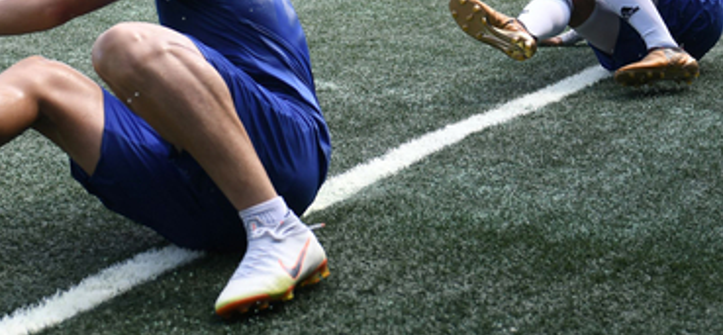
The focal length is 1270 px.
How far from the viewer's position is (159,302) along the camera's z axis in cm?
271

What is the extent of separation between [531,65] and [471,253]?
2182 mm

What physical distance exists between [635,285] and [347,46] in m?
2.86

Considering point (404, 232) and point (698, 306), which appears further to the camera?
point (404, 232)

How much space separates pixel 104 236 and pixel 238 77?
0.65m

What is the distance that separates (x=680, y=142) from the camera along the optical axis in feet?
12.6

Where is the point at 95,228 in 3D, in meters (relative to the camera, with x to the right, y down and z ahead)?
(-0.67, 0.15, 3.21)

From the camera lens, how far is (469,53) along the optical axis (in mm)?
5191

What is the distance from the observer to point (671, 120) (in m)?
4.10

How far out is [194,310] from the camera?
2665mm

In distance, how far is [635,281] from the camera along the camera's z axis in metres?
2.74

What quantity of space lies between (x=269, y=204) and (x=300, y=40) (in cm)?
49

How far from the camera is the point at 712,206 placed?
10.6 feet

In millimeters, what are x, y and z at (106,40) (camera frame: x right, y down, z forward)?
(-514, -258, 2581)

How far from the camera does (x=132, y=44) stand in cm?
256

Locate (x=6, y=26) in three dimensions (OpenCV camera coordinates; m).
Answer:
(-0.72, -0.29, 2.62)

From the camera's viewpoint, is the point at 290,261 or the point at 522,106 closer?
the point at 290,261

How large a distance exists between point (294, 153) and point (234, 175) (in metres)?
0.24

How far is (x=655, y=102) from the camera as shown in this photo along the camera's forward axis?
435 cm

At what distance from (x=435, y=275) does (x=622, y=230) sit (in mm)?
543

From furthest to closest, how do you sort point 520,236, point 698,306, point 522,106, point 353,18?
point 353,18
point 522,106
point 520,236
point 698,306

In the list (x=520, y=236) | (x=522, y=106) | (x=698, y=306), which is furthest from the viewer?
(x=522, y=106)
